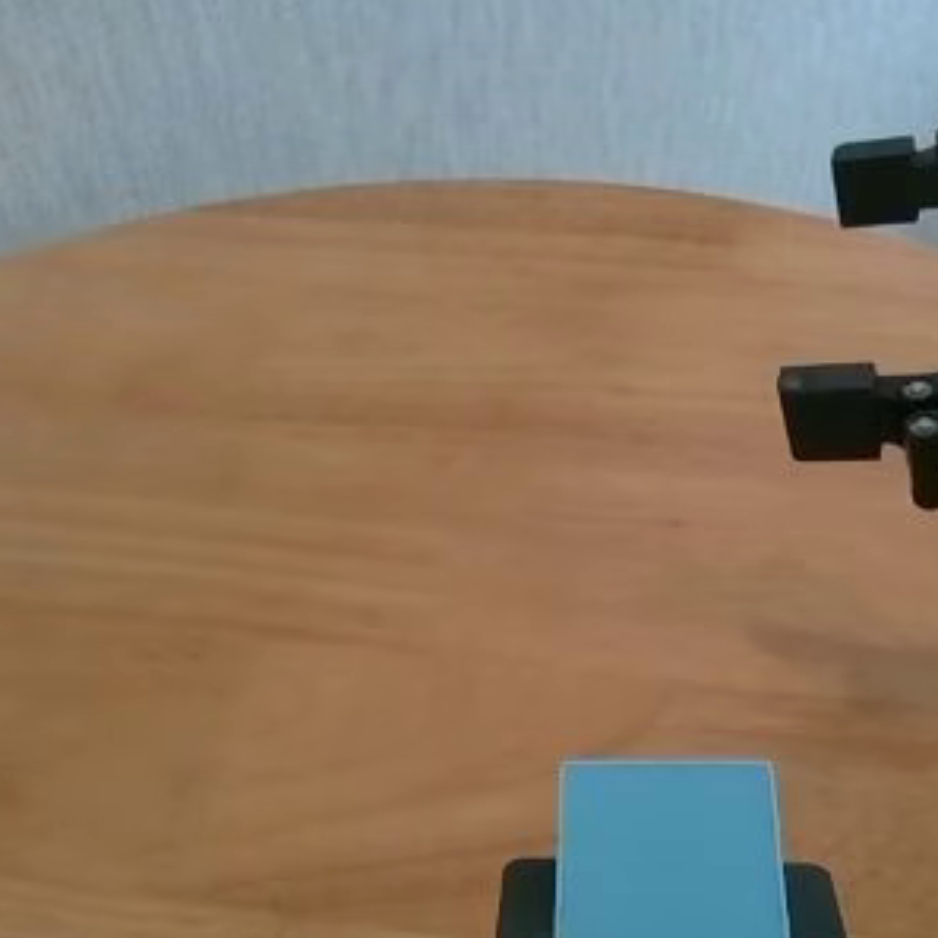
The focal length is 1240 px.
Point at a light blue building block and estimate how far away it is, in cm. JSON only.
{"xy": [671, 879], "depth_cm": 16.4}
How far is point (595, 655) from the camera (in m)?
0.314
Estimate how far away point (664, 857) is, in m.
0.166
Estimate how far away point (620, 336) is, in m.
0.402
